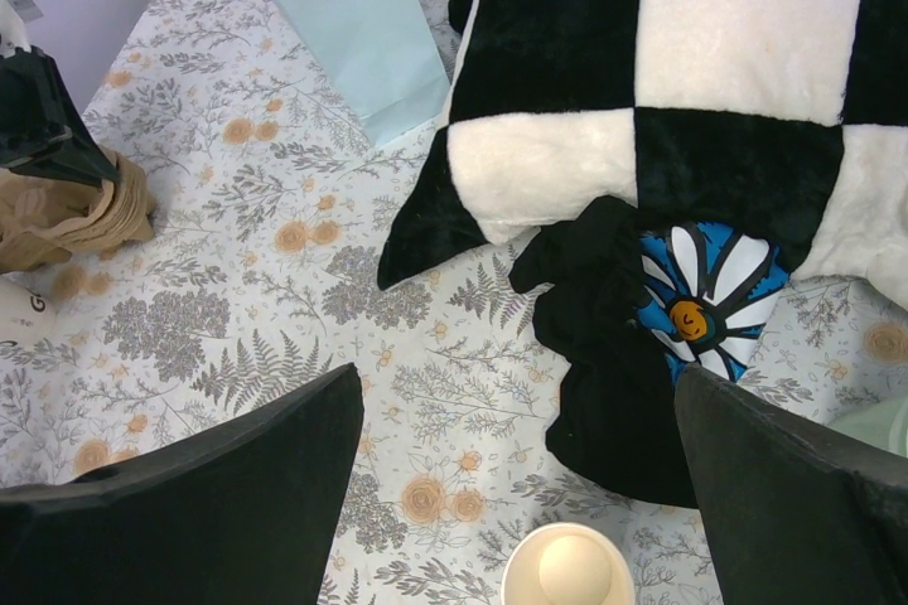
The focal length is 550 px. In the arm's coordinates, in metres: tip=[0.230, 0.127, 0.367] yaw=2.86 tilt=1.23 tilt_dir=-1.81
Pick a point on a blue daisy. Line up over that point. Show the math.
Blue daisy: at (718, 277)
Where the gripper would land: (582, 467)
Error right in the picture ≈ 0.118 m
Error up in the picture ≈ 0.139 m
Picture right, in the arm's axes = (cos(yaw), sin(yaw)) = (cos(2.86), sin(2.86)) = (-0.961, 0.278)
Picture up, in the arm's axes = (-sin(yaw), cos(yaw)) = (-0.278, -0.961)
Move = error right × picture right + error up × picture up = 0.118 × (-0.961, 0.278) + 0.139 × (-0.278, -0.961) = (-0.152, -0.101) m
Target = tip + move = (0.230, 0.127) + (-0.152, -0.101) = (0.078, 0.026) m
Distance to move = √((-0.152)² + (-0.101)²) = 0.182 m
Lined up already (within 0.02 m)? 0.182 ≥ 0.02, so no
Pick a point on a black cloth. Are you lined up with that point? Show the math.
Black cloth: at (614, 431)
Where the gripper would land: (582, 467)
Error right in the picture ≈ 0.029 m
Error up in the picture ≈ 0.027 m
Picture right, in the arm's axes = (cos(yaw), sin(yaw)) = (cos(2.86), sin(2.86)) = (-0.961, 0.278)
Picture up, in the arm's axes = (-sin(yaw), cos(yaw)) = (-0.278, -0.961)
Move = error right × picture right + error up × picture up = 0.029 × (-0.961, 0.278) + 0.027 × (-0.278, -0.961) = (-0.035, -0.018) m
Target = tip + move = (0.230, 0.127) + (-0.035, -0.018) = (0.195, 0.109) m
Distance to move = √((-0.035)² + (-0.018)²) = 0.039 m
Lined up (within 0.02 m)? 0.039 ≥ 0.02, so no
